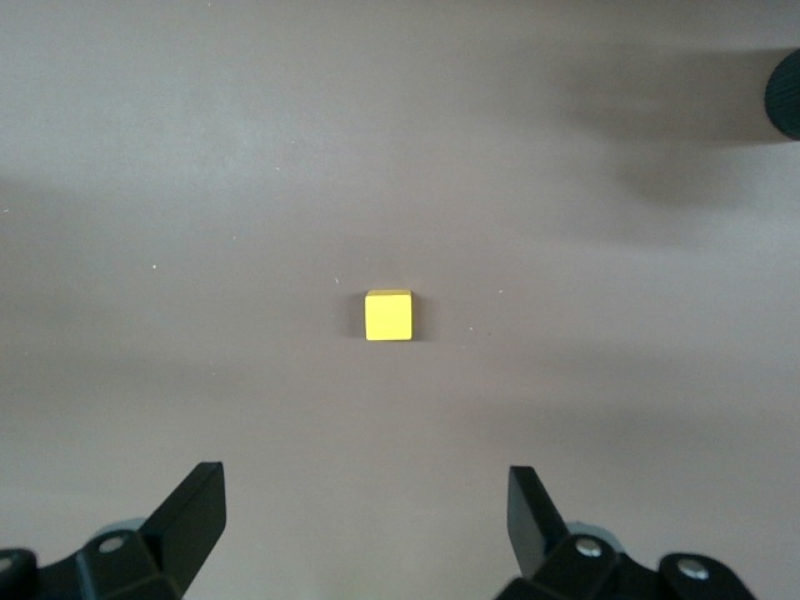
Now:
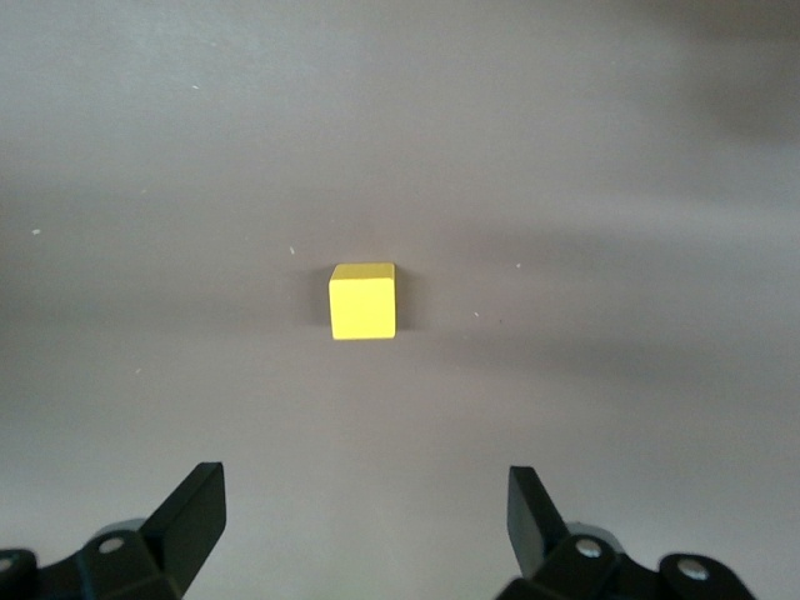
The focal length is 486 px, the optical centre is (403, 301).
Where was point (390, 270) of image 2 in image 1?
[408, 292]
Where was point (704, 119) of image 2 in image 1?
[622, 189]
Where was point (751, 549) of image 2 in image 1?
[707, 534]
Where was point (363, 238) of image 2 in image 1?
[388, 271]
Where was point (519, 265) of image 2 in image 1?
[501, 291]
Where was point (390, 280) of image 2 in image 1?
[408, 297]
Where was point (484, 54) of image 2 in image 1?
[471, 148]
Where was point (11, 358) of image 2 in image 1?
[118, 363]
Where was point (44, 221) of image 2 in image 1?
[161, 259]
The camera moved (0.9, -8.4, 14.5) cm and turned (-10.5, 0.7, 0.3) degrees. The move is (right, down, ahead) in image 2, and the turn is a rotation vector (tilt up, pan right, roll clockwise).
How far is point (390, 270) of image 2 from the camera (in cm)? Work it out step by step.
Match in image 1: (408, 292)
Lens distortion: small
Without the rotation = (408, 292) rotated by (10.5, -0.7, -0.3) degrees = (402, 202)
Parallax in y = 202 - 270 = -68 px
Pixels from centre = 202 - 301 = -99 px
Depth = (focal length * move down - pixels from centre * move ahead) / parallax = (486 * (-8.4) - (-99) * 14.5) / (-68) = (-4082.4 - (-1435.5)) / (-68) = -2646.9 / (-68) = 38.9 cm
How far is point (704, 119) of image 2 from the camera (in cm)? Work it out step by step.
Match in image 1: (622, 189)
Lens distortion: small
Without the rotation = (622, 189) rotated by (10.5, -0.7, -0.3) degrees = (627, 90)
Parallax in x = 627 - 704 = -77 px
Pixels from centre = 627 - 403 = 224 px
Depth = (focal length * move right - pixels from centre * move ahead) / parallax = (486 * 0.9 - 224 * 14.5) / (-77) = (437.4 - 3248) / (-77) = -2810.6 / (-77) = 36.5 cm
